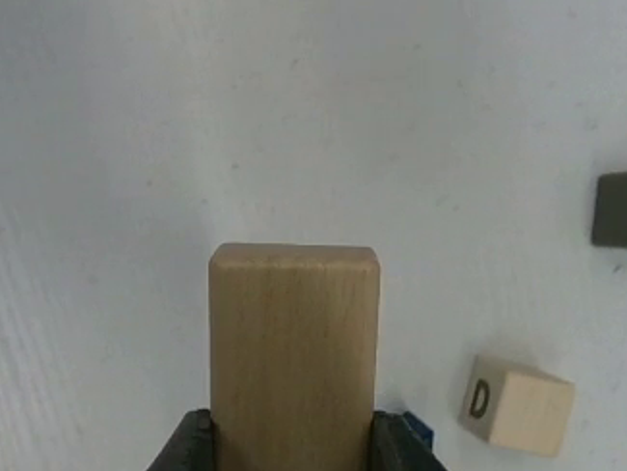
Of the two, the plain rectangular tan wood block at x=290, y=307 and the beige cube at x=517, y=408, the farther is the beige cube.
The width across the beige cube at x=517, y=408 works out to 3.9cm.
